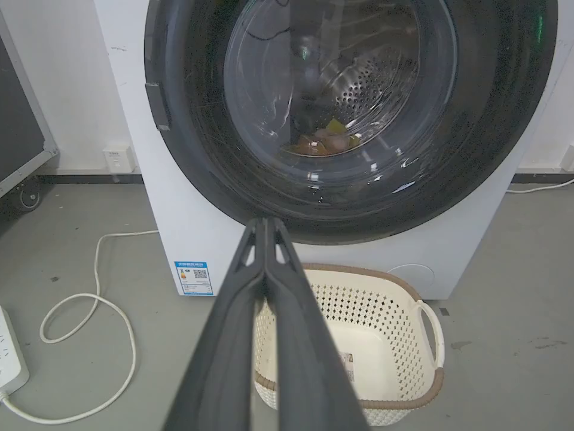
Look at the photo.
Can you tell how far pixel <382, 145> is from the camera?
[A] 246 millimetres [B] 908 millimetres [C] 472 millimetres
[C] 472 millimetres

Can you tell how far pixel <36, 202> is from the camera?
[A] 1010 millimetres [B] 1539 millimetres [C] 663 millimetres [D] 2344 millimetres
[A] 1010 millimetres

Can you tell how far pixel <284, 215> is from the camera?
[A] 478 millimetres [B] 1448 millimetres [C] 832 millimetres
[A] 478 millimetres

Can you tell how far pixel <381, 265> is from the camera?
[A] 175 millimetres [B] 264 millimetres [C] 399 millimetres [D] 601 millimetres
[D] 601 millimetres

